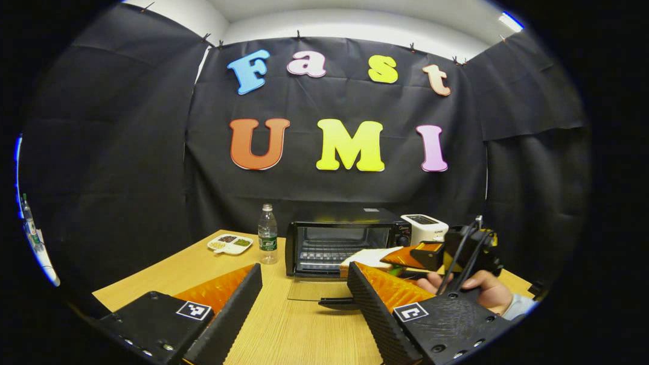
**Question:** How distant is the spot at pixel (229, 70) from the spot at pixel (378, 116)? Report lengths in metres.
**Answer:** 0.904

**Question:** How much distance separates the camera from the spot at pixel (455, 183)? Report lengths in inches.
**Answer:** 34.4

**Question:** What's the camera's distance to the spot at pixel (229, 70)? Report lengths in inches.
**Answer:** 33.1

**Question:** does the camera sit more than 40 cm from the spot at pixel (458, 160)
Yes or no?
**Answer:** yes

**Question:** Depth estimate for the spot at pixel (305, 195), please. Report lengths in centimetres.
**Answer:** 89.3

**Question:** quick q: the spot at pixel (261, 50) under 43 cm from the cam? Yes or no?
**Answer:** no

